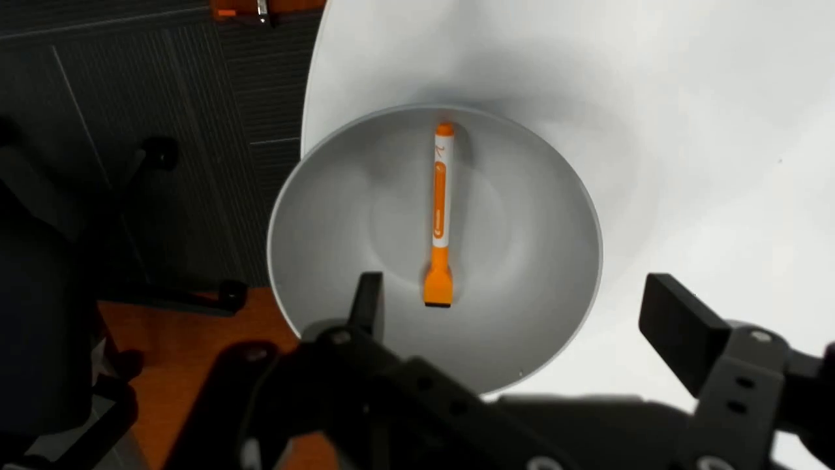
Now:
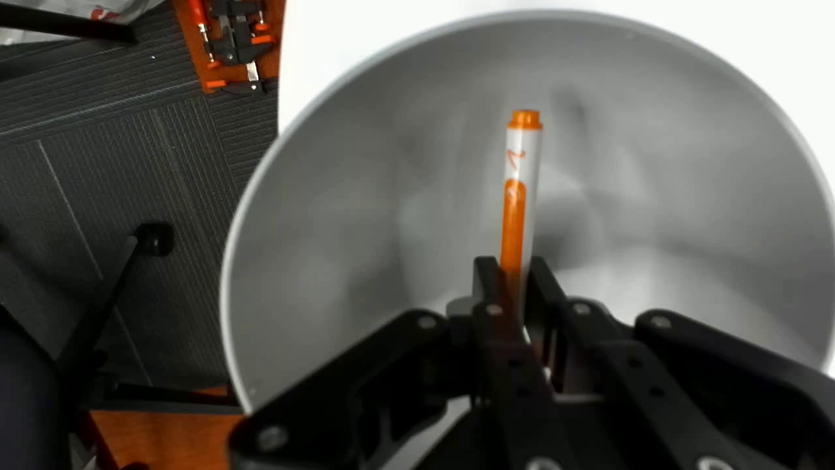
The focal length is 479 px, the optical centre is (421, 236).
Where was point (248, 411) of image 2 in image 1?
[274, 294]
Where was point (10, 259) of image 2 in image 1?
[22, 156]
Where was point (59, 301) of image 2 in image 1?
[68, 200]
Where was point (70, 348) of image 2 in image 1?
[83, 244]
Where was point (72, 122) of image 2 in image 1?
[86, 32]
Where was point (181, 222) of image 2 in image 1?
[185, 140]
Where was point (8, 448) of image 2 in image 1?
[39, 321]
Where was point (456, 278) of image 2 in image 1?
[407, 230]
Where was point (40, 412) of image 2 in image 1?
[66, 295]
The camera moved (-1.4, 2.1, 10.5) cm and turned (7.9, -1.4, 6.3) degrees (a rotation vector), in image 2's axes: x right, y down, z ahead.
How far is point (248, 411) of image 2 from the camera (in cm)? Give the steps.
In image 1: (274, 294)
Lens distortion: small
Without the rotation = (274, 294) rotated by (-7.9, 1.4, -6.3) degrees = (294, 378)
Parallax in x = 294 - 248 = 46 px
Pixels from centre = 294 - 421 = -127 px
Depth = (focal length * move right - pixels from centre * move ahead) / parallax = (479 * (-1.4) - (-127) * 10.5) / 46 = (-670.6 - (-1333.5)) / 46 = 662.9 / 46 = 14.4 cm
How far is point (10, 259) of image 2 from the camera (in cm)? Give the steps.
In image 1: (22, 156)
Lens distortion: small
Without the rotation = (22, 156) rotated by (-7.9, 1.4, -6.3) degrees = (42, 266)
Parallax in x = 42 - 10 = 32 px
Pixels from centre = 42 - 421 = -379 px
Depth = (focal length * move right - pixels from centre * move ahead) / parallax = (479 * (-1.4) - (-379) * 10.5) / 32 = (-670.6 - (-3979.5)) / 32 = 3308.9 / 32 = 103.4 cm
